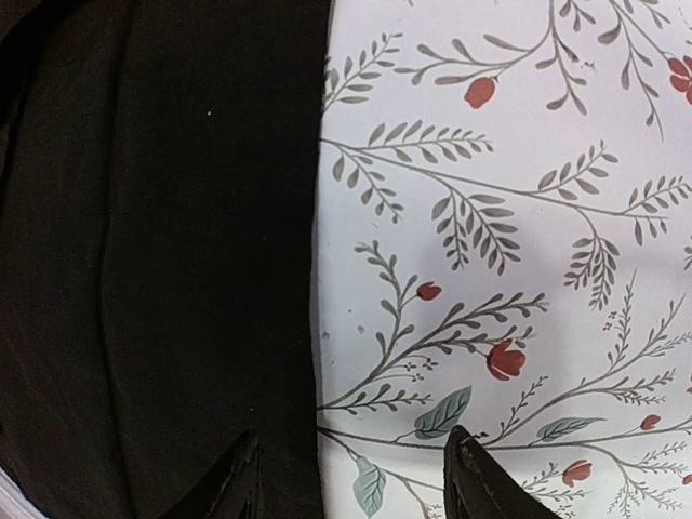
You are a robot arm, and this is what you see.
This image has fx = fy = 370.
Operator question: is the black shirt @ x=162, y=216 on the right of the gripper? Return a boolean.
False
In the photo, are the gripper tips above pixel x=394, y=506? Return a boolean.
True.
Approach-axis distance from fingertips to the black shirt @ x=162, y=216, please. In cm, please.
About 5.0 centimeters.
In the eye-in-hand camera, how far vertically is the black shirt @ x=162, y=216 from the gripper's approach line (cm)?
Looks like 5.0 centimeters up.
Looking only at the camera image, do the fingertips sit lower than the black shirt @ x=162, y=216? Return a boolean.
True.
